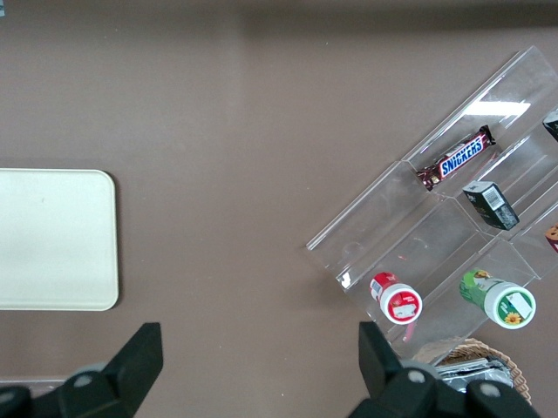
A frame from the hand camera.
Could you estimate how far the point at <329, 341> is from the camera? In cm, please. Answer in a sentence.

From the viewpoint of this photo, the point at <329, 341> is 64 centimeters away.

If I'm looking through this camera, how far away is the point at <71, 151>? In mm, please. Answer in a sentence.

Measured from the camera, the point at <71, 151> is 607 millimeters away.

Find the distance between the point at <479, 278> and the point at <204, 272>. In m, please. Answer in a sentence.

The point at <479, 278> and the point at <204, 272> are 0.44 meters apart.

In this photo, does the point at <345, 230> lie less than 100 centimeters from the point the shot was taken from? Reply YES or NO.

YES

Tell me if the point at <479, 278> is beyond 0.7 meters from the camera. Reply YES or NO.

NO

